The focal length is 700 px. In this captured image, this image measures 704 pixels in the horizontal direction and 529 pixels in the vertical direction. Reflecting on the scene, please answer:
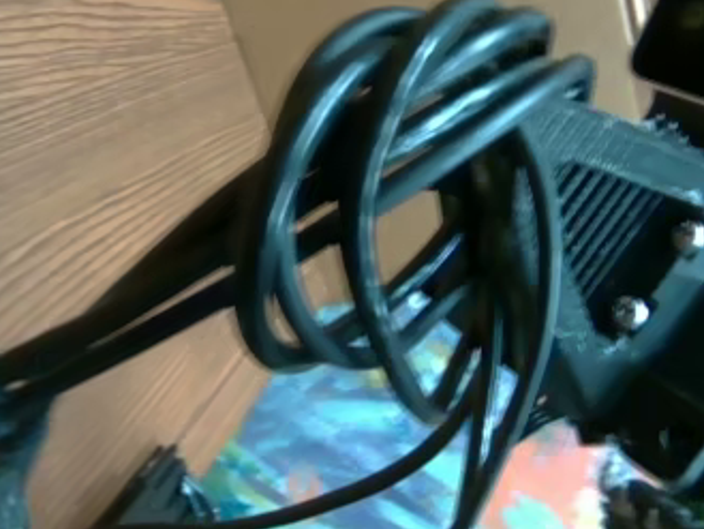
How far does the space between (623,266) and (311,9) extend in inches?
28.28

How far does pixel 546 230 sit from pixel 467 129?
2.8 cm

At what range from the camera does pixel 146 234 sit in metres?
0.621

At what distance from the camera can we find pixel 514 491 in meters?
1.010

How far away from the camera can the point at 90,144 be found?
0.574 m

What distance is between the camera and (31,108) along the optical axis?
1.710 feet

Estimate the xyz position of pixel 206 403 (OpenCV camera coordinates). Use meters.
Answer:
(-0.139, 0.132, 0.658)

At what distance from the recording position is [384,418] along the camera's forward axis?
1033 millimetres

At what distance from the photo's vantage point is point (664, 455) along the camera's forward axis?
0.512 ft

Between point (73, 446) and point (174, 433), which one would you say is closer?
point (73, 446)

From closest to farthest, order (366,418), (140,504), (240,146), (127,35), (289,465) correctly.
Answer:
(140,504)
(127,35)
(240,146)
(366,418)
(289,465)

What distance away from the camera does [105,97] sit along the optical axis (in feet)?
1.975

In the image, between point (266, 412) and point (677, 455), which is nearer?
point (677, 455)

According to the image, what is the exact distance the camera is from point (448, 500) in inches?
41.58

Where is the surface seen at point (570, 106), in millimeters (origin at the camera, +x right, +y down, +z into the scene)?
(40, -29, 129)

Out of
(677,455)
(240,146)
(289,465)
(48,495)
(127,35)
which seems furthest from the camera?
(289,465)

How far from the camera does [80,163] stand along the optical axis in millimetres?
559

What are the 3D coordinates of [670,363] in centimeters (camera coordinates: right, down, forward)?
(7.5, 2.3, 16.8)

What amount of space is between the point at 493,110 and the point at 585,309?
0.055 meters

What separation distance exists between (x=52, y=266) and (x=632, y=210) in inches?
18.11

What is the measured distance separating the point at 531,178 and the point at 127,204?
1.742 feet

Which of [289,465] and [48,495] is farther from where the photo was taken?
[289,465]

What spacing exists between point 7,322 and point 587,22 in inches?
24.32
